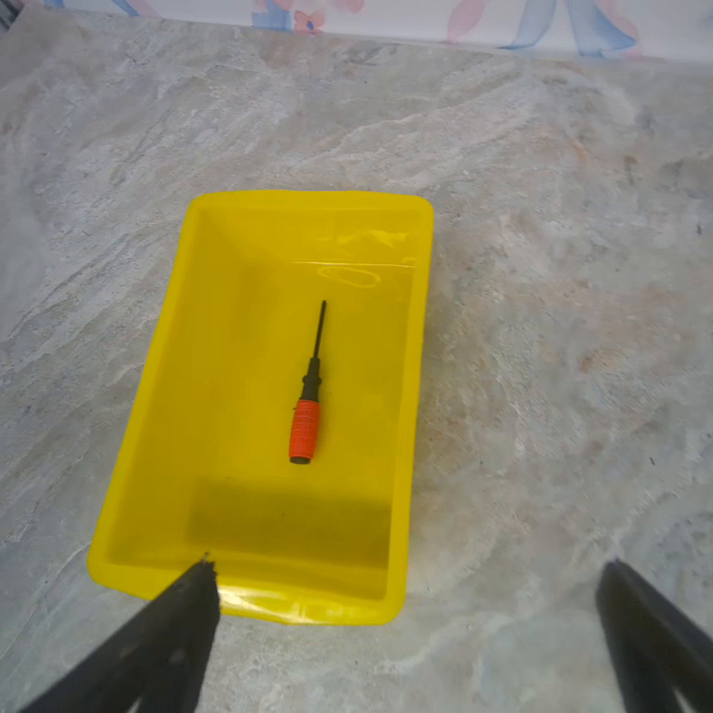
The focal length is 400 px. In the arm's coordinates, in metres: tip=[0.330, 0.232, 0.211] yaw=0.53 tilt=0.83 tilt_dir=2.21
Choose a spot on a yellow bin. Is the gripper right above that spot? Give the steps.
Yellow bin: pixel (299, 530)
Where the gripper would land: (442, 538)
Offset right in the picture ≈ -0.103 m
Offset up in the picture ≈ 0.005 m
Picture right, in the arm's axes = (cos(yaw), sin(yaw)) = (cos(0.53), sin(0.53)) = (0.863, 0.506)
Picture up, in the arm's axes = (-sin(yaw), cos(yaw)) = (-0.506, 0.863)
Move = offset right * picture right + offset up * picture up = -0.103 * (0.863, 0.506) + 0.005 * (-0.506, 0.863) = (-0.091, -0.048) m
Goal = tip + move = (0.330, 0.232) + (-0.091, -0.048) = (0.239, 0.184) m
Length of the move = sqrt((-0.091)^2 + (-0.048)^2) = 0.103 m
Lined up (within 0.02 m)? 0.103 >= 0.02, so no
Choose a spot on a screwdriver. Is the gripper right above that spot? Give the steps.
Screwdriver: pixel (306, 414)
Where the gripper would land: (442, 538)
Offset right in the picture ≈ -0.098 m
Offset up in the picture ≈ 0.080 m
Picture right, in the arm's axes = (cos(yaw), sin(yaw)) = (cos(0.53), sin(0.53)) = (0.863, 0.506)
Picture up, in the arm's axes = (-sin(yaw), cos(yaw)) = (-0.506, 0.863)
Move = offset right * picture right + offset up * picture up = -0.098 * (0.863, 0.506) + 0.080 * (-0.506, 0.863) = (-0.125, 0.019) m
Goal = tip + move = (0.330, 0.232) + (-0.125, 0.019) = (0.205, 0.251) m
Length of the move = sqrt((-0.125)^2 + 0.019^2) = 0.126 m
Lined up (within 0.02 m)? 0.126 >= 0.02, so no
